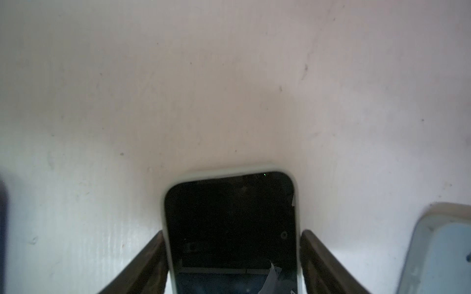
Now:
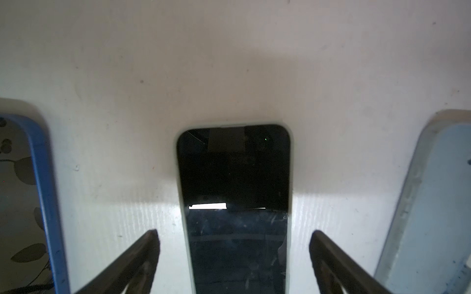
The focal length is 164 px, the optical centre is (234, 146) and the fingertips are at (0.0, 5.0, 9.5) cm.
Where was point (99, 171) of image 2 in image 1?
[60, 245]
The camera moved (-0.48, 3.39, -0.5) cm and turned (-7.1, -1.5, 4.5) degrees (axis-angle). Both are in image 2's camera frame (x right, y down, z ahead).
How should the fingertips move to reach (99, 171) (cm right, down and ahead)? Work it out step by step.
Same point in image 1: (60, 245)
Lens distortion: small
Corrected for the turn = (60, 245) rotated by (7.1, 1.5, -4.5) degrees = (87, 229)
Parallax in y = 229 - 171 = 58 px
Pixels from centre = 229 - 146 = 83 px
Depth = (focal length × move down - pixels from centre × move ahead) / parallax = (164 × 3.39 - 83 × (-0.5)) / 58 = (555.96 - (-41.5)) / 58 = 597.46 / 58 = 10.3 cm
Right of the camera = (x - centre x) × depth / focal length = (99 - 234) × 10.3 / 164 = -8.5 cm
Down from the camera = (y - centre y) × depth / focal length = (171 - 146) × 10.3 / 164 = 1.6 cm
From the fingertips = (right, down, depth) - fingertips = (-8.5, 1.6, 10.3) - (0.0, 5.0, 9.5) = (-8.5, -3.4, 0.8) cm
Would the fingertips close on that exact spot? no
